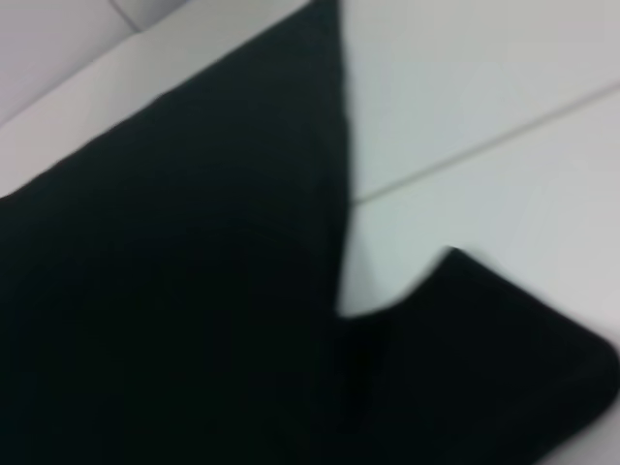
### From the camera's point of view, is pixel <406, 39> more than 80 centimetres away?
no

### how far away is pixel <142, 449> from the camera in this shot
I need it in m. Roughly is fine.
0.32 metres

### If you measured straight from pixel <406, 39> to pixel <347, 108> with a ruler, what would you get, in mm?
77 millimetres

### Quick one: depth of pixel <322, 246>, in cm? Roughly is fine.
36 centimetres

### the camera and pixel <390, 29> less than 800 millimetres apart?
yes

